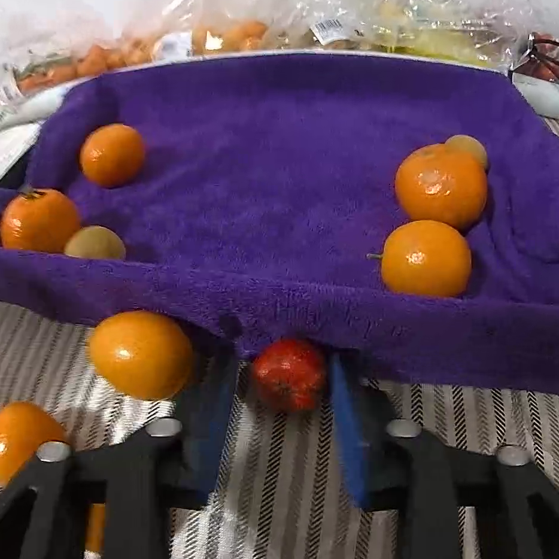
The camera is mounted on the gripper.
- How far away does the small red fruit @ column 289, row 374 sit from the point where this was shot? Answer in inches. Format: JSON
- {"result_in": 4.2}
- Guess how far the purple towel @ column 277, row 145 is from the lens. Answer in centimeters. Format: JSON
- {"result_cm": 21.6}
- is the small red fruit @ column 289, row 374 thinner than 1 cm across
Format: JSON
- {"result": false}
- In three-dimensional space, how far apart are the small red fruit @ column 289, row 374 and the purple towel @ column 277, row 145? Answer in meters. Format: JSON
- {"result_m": 0.151}
